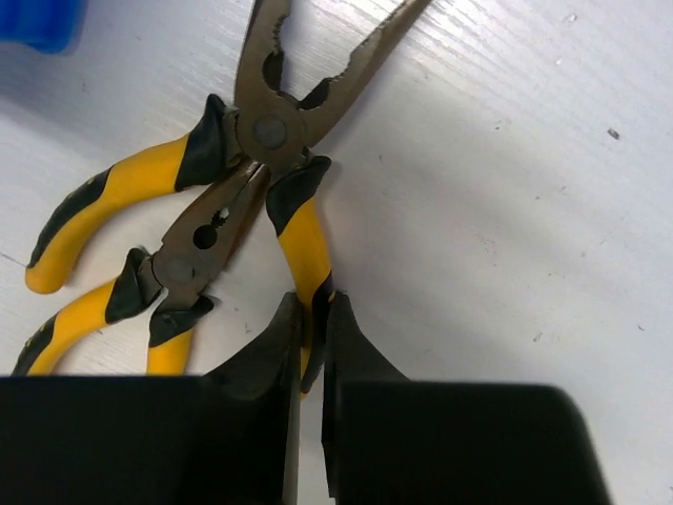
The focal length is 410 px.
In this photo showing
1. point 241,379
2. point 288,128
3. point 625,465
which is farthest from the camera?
point 625,465

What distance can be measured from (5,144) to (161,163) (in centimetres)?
6.1

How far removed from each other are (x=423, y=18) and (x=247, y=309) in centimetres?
11.0

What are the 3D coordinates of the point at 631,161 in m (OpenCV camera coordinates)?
(0.089, -0.029, 0.123)

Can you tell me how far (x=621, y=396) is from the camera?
16.2 centimetres

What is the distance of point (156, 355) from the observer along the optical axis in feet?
0.490

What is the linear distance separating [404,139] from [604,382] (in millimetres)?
125

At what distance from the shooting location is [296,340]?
105 mm

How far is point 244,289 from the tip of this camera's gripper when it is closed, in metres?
0.028

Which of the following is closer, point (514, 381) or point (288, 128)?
point (288, 128)

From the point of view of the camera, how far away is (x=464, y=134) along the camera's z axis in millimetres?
123

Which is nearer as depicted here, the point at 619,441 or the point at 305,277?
the point at 305,277

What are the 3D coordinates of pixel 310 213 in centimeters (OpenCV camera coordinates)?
(-0.8, -1.3, 12.0)

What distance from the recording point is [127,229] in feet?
0.468

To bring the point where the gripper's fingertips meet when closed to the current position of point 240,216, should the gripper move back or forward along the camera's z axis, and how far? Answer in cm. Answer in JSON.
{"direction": "back", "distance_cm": 2.3}

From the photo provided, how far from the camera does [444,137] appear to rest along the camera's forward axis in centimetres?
12.3

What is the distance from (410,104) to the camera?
120 mm

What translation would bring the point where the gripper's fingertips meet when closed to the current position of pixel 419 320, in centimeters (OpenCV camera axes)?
(3.7, 0.6, 0.3)

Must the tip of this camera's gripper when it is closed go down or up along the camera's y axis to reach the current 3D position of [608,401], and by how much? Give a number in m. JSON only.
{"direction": "down", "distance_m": 0.041}

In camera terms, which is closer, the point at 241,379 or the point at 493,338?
the point at 241,379

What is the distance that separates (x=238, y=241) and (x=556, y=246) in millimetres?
106

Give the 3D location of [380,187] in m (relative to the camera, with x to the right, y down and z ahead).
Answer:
(0.014, -0.023, 0.131)

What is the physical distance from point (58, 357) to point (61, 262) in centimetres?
4.3

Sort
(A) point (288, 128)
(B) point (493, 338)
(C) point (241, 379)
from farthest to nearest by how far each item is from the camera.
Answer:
(B) point (493, 338)
(A) point (288, 128)
(C) point (241, 379)

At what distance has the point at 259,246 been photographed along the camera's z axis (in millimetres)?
143

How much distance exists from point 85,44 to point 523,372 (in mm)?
185

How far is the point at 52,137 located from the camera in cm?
13.0
